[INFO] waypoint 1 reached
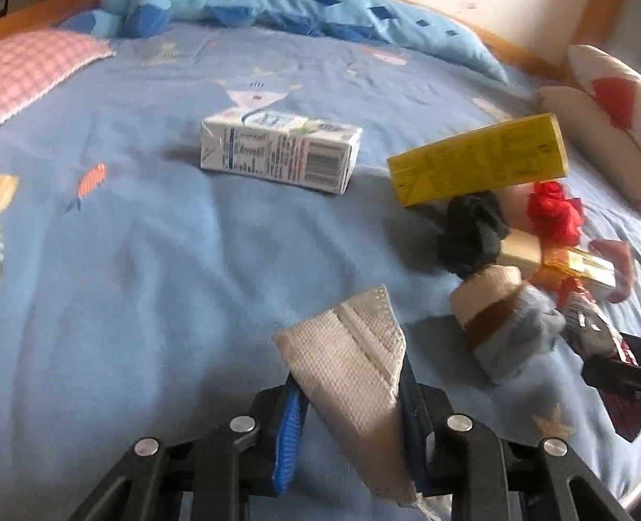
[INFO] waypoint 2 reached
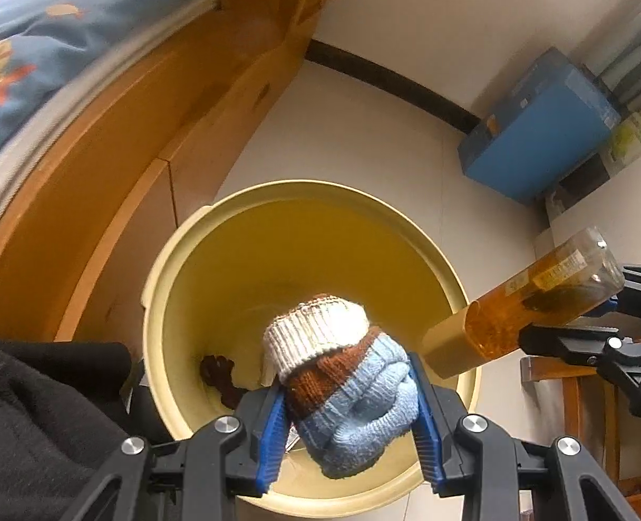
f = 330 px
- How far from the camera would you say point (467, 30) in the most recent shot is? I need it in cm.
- About 67.7 centimeters.
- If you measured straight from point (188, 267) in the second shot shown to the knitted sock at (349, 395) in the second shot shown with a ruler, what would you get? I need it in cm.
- About 21.2 centimeters.
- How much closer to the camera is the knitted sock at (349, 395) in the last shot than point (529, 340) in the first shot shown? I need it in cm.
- 5.1 centimeters.
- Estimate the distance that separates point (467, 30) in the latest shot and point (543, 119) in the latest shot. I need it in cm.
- About 33.8 centimeters.
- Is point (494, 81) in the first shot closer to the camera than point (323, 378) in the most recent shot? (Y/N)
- N.
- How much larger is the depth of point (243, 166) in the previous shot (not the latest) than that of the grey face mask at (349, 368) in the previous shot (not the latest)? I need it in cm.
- About 12.5 centimeters.
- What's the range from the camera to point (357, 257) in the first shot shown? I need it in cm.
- About 19.1 centimeters.
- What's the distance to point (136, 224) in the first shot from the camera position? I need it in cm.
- About 18.4 centimeters.
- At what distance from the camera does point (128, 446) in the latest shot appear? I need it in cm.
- About 6.4 centimeters.
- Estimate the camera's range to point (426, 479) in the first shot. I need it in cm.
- About 6.1 centimeters.
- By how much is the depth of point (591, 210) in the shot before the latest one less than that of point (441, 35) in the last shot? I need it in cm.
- 38.5 centimeters.
